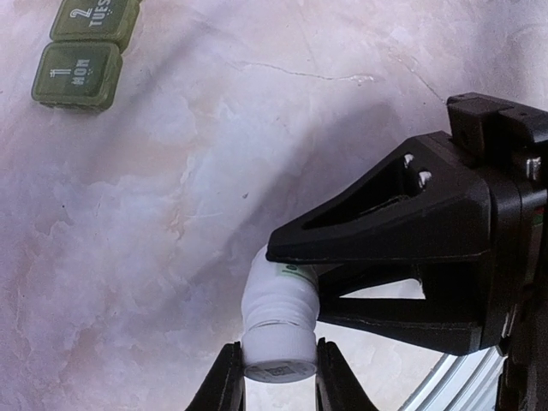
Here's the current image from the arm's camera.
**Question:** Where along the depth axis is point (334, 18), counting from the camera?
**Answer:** 5.5in

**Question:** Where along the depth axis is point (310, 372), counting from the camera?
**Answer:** 2.9in

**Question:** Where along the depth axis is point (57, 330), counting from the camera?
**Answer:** 4.9in

